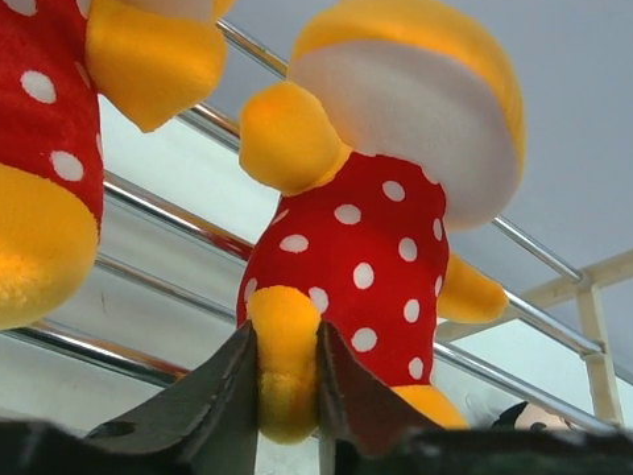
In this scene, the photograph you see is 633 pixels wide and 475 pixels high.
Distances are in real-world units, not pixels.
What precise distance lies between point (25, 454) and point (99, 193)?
11.0cm

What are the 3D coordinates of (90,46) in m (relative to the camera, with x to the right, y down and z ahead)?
(-0.058, -0.048, 0.134)

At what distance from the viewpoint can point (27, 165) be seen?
0.371 feet

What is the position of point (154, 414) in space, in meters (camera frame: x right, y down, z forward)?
(-0.025, 0.028, 0.079)

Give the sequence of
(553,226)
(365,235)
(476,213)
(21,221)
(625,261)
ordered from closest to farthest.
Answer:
(21,221)
(365,235)
(476,213)
(625,261)
(553,226)

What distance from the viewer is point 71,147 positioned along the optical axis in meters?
0.12

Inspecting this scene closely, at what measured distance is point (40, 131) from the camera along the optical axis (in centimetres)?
11.7

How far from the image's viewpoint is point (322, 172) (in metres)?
0.16

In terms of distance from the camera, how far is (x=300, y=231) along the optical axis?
0.15 meters

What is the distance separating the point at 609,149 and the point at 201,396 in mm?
510

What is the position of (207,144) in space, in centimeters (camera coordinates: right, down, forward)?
(-9.9, -8.4, 47.6)

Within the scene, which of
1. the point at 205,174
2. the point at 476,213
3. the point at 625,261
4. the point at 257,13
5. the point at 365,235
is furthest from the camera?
the point at 205,174

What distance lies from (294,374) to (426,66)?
102 mm

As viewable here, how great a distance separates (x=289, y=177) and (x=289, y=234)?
2.0 centimetres

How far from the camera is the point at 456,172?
18.1cm

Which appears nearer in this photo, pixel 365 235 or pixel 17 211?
pixel 17 211

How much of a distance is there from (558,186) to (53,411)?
19.47 inches

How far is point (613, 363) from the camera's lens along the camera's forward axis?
2.765 ft

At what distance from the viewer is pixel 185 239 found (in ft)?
1.36

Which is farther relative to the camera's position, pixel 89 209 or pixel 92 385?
pixel 92 385

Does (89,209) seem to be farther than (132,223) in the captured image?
No

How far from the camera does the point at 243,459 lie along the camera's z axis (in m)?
0.11
